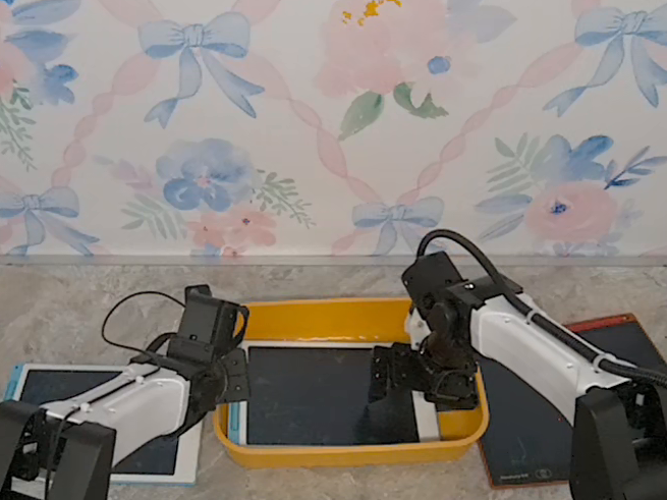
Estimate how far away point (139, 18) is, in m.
0.953
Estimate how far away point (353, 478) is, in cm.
98.7
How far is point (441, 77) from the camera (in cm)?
101.9
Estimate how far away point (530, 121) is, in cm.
106.7
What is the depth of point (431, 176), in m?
1.149
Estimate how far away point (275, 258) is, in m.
1.256
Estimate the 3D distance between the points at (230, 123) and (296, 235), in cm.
23.3
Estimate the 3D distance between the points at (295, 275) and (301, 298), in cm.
5.4
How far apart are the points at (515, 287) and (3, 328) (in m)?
0.757
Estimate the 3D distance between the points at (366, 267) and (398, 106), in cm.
27.0
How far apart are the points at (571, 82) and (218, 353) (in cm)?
61.9
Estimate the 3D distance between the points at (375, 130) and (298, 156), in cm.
11.7
